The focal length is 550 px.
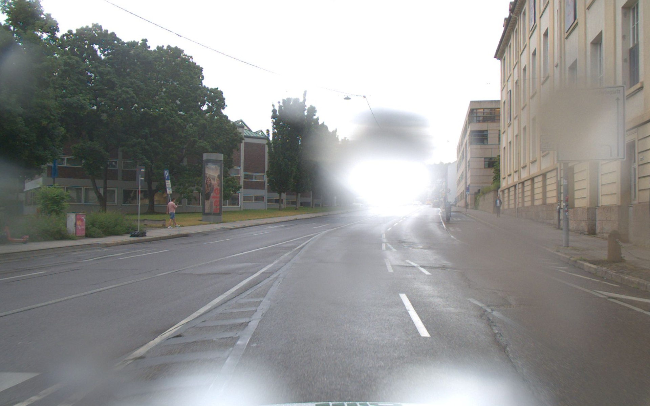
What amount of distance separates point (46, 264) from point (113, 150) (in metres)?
37.8

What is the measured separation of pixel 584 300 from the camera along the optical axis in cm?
871

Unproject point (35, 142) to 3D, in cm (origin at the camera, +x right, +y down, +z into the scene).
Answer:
(-1630, -303, 3022)

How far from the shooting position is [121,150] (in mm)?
58303

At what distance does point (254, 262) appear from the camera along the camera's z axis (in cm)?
1420

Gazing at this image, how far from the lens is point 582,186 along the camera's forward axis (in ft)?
81.7

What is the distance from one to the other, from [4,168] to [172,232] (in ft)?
42.1

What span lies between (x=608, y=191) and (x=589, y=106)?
5002 mm

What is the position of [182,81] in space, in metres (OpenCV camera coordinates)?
(-14.23, -10.89, 52.51)

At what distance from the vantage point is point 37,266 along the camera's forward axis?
14420 mm

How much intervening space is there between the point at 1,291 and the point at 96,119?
133 ft

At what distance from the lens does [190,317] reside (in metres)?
7.31

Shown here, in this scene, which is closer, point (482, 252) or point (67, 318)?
point (67, 318)

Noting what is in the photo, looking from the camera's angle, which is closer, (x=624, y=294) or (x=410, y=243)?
(x=624, y=294)

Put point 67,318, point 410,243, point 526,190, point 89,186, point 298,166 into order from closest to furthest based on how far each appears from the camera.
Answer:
1. point 67,318
2. point 410,243
3. point 526,190
4. point 89,186
5. point 298,166

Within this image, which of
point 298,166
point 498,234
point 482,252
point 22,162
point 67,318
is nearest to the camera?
point 67,318

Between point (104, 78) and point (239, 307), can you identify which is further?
point (104, 78)

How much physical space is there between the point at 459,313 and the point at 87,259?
13.4 metres

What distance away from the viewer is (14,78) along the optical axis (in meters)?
30.0

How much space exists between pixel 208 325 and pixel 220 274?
5.42m

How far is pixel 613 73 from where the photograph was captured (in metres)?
20.5

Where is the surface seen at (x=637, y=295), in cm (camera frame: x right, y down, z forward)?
(517, 154, 919)

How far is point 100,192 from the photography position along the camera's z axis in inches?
1985
